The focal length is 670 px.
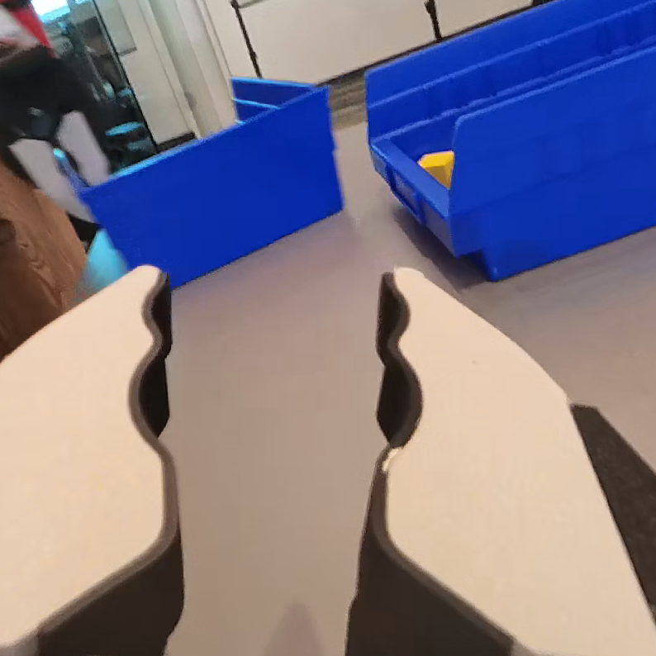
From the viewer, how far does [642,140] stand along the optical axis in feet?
1.191

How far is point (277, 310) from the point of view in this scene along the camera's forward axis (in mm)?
448

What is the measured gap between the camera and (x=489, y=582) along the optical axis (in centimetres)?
7.0

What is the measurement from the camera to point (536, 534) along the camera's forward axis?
7.6 cm

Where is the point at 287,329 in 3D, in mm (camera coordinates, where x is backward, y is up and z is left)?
(-423, -1, 28)

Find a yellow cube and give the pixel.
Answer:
[437,168]

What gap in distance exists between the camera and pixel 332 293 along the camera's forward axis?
1.460 feet

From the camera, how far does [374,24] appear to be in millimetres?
5024

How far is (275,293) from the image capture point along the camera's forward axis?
1.544 feet

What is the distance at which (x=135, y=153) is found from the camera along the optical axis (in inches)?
113.62
